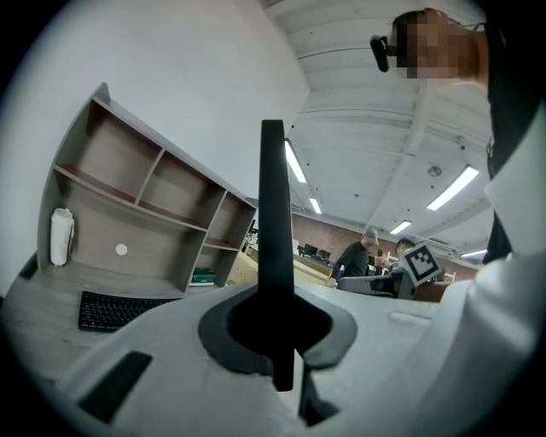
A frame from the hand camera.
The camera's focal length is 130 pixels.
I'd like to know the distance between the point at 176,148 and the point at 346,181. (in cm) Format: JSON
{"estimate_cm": 312.8}
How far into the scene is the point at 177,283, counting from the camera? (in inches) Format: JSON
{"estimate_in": 20.8}
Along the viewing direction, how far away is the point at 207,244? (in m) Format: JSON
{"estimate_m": 0.561}
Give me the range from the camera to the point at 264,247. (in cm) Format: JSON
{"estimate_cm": 6.7}
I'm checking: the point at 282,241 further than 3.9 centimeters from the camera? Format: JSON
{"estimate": true}
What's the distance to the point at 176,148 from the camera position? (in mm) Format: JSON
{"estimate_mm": 431}
